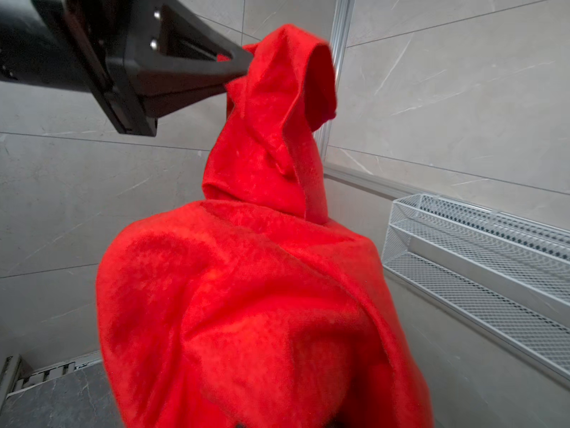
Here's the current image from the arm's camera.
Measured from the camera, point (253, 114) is 0.144 m away.
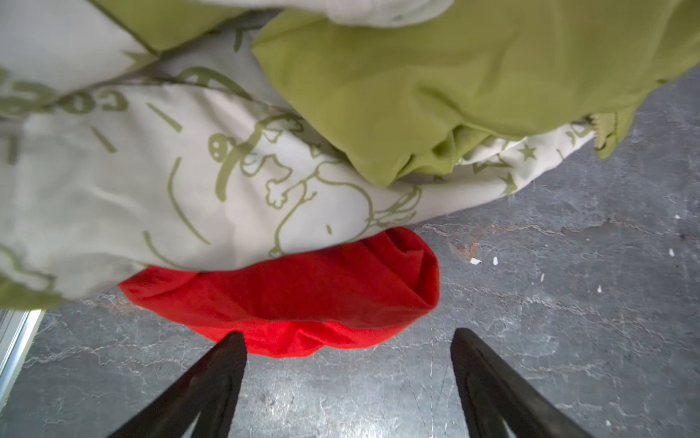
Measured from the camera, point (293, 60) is 0.066 m away.
